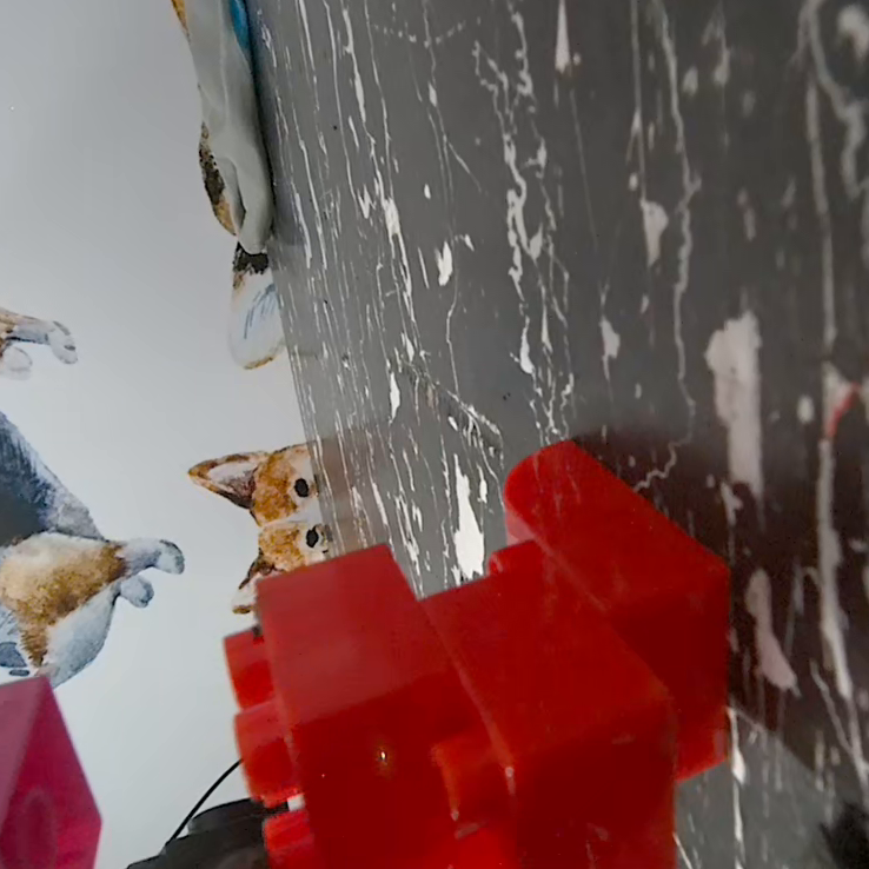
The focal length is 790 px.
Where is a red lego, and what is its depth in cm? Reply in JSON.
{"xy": [483, 729], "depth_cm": 8.6}
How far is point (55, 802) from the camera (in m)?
0.111
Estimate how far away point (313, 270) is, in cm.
41.1
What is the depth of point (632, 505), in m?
0.119
